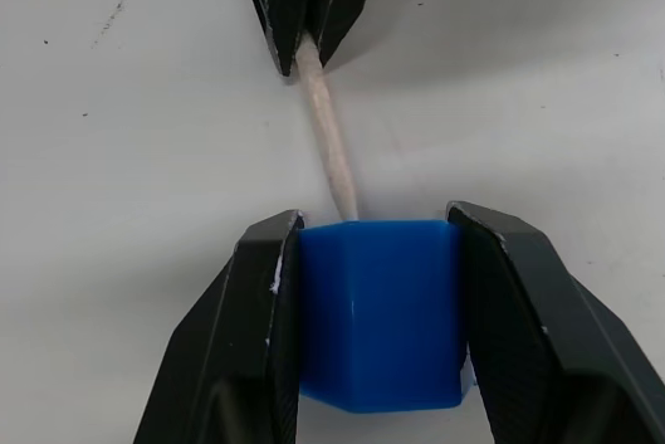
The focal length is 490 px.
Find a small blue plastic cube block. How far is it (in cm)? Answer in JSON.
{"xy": [377, 293], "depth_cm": 7.7}
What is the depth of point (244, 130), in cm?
10.8
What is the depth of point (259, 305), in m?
0.07
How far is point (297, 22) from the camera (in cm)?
9.7
